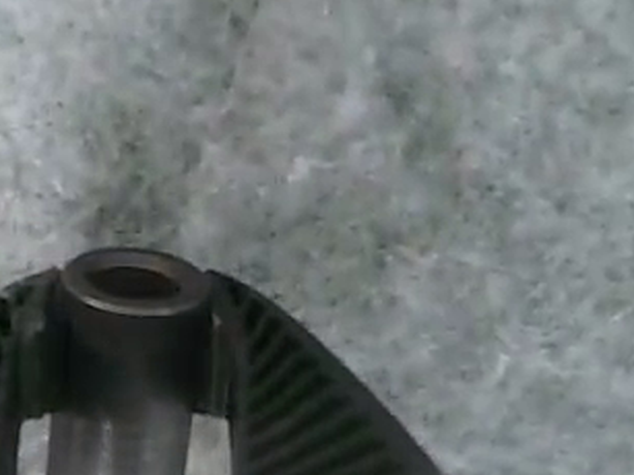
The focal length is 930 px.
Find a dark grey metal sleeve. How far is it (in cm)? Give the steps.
Pixel: (131, 306)
Opposite edges: (65, 399), (193, 404)
Span in pixels = sqrt((193 - 65)^2 + (404 - 399)^2) = 128 px
True span ≈ 1.6 cm
Distance = focal length * true span / span in pixels = 930 * 1.6 / 128 = 11.6 cm
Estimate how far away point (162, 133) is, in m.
0.132
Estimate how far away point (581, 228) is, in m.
0.135
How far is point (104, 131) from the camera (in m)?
0.132
